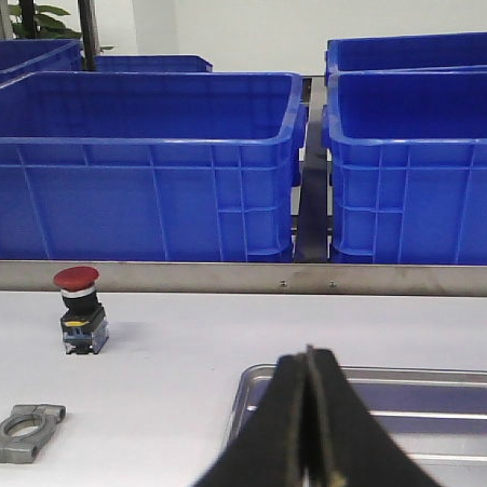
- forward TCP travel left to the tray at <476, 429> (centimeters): 22.7
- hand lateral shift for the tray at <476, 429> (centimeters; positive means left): -12.8
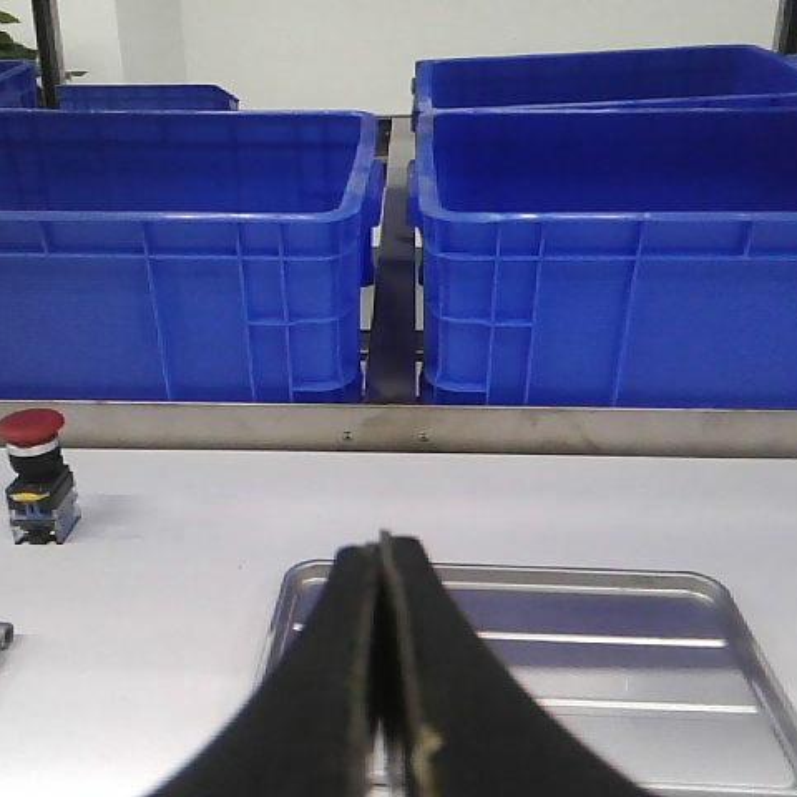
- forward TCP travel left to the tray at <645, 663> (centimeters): 22.4
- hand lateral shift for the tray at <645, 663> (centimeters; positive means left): -12.9
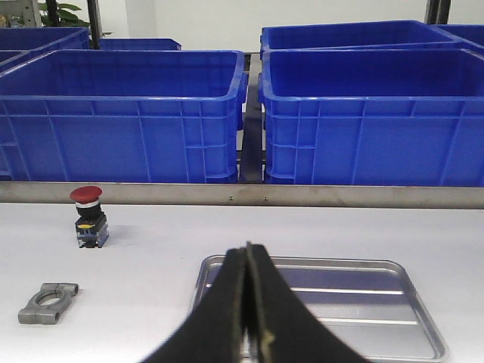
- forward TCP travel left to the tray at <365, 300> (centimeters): 22.6
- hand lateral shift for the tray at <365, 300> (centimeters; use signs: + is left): -12.8
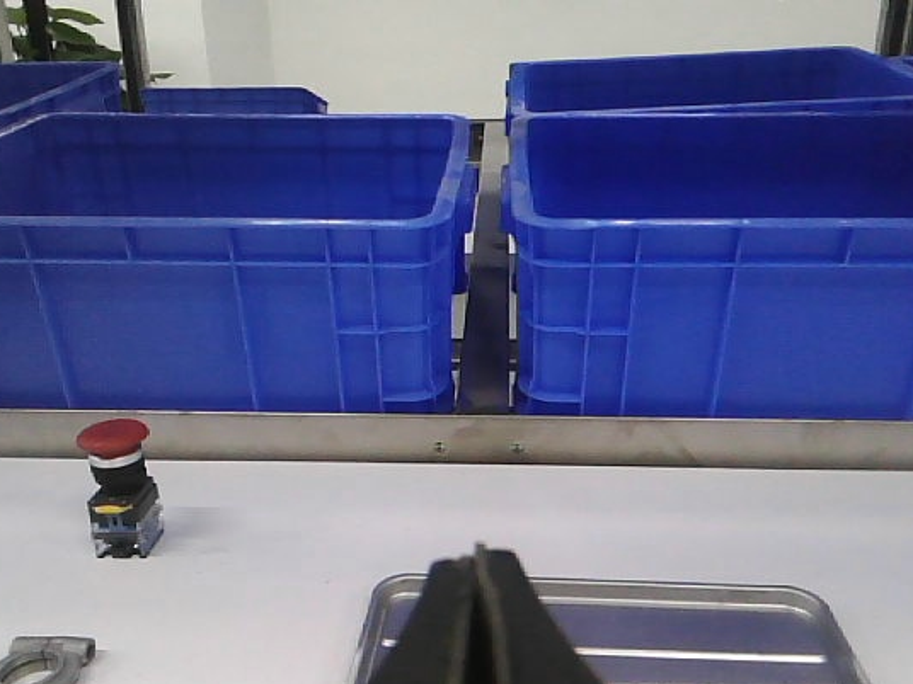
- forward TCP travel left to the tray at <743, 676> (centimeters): 22.7
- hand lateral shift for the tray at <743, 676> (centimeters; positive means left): -12.8
